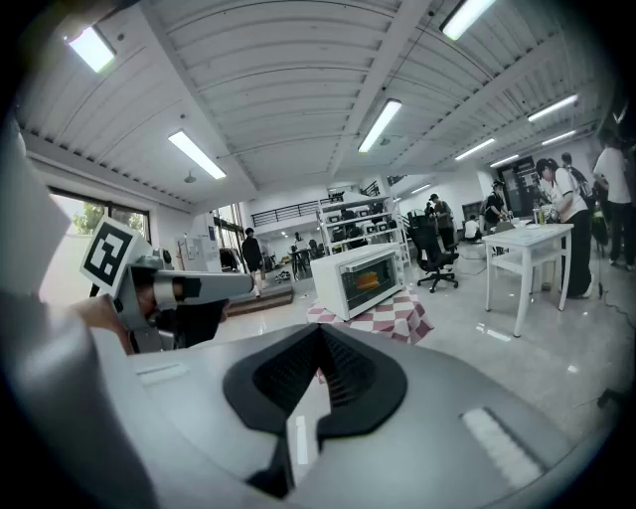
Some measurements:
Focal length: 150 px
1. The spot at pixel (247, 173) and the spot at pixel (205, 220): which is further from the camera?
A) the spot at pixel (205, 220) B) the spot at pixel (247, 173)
A) the spot at pixel (205, 220)
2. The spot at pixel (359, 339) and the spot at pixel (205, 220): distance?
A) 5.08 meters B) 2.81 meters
A) 5.08 meters
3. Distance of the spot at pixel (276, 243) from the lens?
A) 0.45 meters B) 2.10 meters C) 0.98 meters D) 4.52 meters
D) 4.52 meters
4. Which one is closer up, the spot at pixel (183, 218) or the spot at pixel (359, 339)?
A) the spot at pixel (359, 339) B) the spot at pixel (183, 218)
A) the spot at pixel (359, 339)
